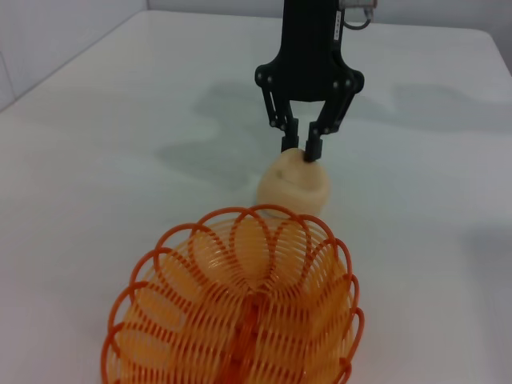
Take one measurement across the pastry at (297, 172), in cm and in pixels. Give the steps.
True span ≈ 5.3 cm
Edge pixels: (289, 209), (303, 151)
Span in the image = √((303 − 289)² + (209 − 151)²) = 60 px
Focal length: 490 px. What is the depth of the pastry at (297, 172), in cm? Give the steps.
Depth = focal length × true span ÷ span in the image = 490 × 5.3 ÷ 60 = 43.3 cm
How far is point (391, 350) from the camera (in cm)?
32.5
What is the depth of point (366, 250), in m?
0.40
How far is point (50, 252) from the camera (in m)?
0.40
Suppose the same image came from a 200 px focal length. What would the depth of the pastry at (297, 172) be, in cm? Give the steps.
Depth = focal length × true span ÷ span in the image = 200 × 5.3 ÷ 60 = 17.7 cm
